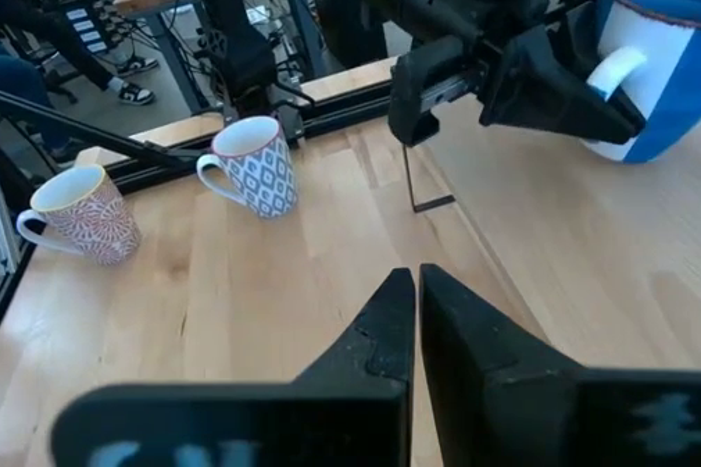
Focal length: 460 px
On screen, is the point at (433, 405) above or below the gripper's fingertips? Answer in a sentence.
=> In the picture, the point at (433, 405) is below the gripper's fingertips.
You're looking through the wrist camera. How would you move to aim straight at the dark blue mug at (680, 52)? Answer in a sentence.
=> To center the dark blue mug at (680, 52) on the tool axis, the gripper moves 0.153m to the right and 0.054m up.
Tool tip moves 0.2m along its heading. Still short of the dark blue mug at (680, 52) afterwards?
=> No.
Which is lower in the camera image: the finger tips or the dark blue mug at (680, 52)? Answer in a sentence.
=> The finger tips are lower in the camera image.
